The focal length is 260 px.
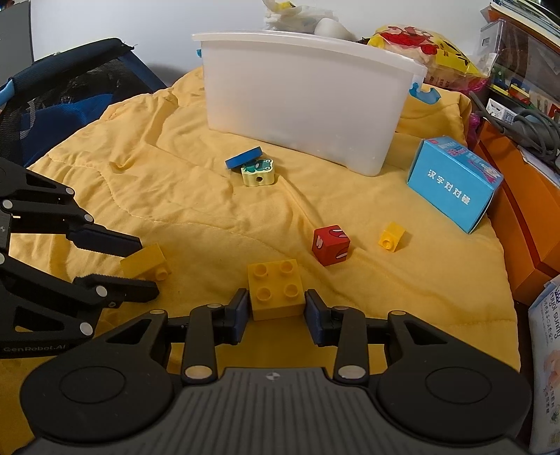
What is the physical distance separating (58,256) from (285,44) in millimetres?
282

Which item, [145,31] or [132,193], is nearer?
[132,193]

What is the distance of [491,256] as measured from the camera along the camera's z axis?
19.1 cm

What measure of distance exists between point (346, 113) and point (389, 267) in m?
0.158

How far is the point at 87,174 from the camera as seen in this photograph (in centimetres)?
23.8

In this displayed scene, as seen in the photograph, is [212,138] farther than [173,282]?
Yes

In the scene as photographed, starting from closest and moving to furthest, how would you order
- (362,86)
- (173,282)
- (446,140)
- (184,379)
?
1. (184,379)
2. (173,282)
3. (362,86)
4. (446,140)

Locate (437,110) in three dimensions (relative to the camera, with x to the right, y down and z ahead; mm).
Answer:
(233, -182, 297)

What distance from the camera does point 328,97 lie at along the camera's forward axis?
0.765 ft

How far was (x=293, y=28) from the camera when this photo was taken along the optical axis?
0.496m

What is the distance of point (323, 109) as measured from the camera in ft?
0.802

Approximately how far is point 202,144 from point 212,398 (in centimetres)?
29.7

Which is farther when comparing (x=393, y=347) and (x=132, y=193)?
(x=132, y=193)

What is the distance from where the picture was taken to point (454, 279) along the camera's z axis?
175 mm

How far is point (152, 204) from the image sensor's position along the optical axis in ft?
0.710

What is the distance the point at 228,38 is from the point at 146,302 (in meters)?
0.262

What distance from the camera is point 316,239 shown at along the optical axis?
0.599 feet

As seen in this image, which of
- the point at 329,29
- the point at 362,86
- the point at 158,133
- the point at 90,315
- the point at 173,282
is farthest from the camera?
the point at 329,29

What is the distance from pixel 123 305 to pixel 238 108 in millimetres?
252

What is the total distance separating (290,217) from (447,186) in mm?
172

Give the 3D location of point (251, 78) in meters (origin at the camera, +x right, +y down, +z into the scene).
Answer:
(-0.029, -0.174, 0.252)

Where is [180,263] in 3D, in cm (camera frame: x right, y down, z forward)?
(-6.8, 2.0, 17.5)

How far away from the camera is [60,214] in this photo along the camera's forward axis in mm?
115
